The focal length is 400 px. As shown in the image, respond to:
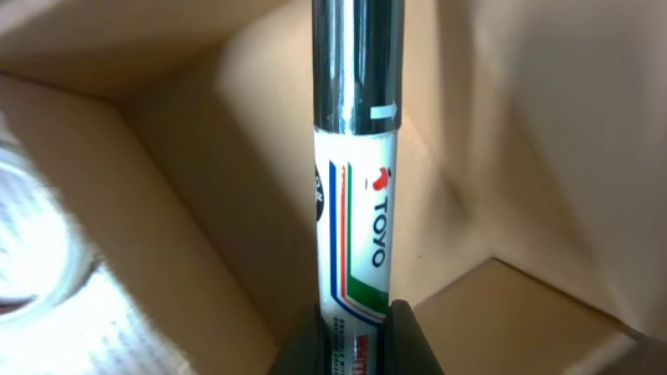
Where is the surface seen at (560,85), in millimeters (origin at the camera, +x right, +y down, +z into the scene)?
(75, -34, 129)

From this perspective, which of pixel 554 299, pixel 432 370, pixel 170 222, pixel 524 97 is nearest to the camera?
pixel 432 370

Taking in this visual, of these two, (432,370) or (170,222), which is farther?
(170,222)

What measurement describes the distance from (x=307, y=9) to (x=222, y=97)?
6.4cm

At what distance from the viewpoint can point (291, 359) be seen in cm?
6.6

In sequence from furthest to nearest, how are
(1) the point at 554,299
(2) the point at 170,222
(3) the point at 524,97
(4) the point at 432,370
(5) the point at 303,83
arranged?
(5) the point at 303,83 → (2) the point at 170,222 → (1) the point at 554,299 → (3) the point at 524,97 → (4) the point at 432,370

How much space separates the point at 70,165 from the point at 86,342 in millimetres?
127

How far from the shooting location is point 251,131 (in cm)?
21.6

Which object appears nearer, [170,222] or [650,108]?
[650,108]

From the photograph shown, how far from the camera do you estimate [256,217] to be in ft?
0.726

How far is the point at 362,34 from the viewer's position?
2.43 inches

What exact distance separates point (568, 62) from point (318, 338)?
119 millimetres

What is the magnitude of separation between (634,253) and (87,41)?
0.205 meters

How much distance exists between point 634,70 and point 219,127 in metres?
0.182

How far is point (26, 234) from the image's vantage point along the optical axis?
8.33 inches

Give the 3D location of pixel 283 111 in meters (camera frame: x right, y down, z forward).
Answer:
(-0.026, -0.041, 0.216)

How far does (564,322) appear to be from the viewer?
0.522 ft

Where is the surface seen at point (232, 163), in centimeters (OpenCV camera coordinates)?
(-5.3, -1.3, 21.7)

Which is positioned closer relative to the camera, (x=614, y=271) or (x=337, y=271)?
(x=337, y=271)

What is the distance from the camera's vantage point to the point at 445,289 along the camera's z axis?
9.15 inches

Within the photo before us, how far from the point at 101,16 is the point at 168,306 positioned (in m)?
0.101

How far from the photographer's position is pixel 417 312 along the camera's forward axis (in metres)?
0.227

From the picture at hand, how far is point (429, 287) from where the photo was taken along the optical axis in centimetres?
23.4
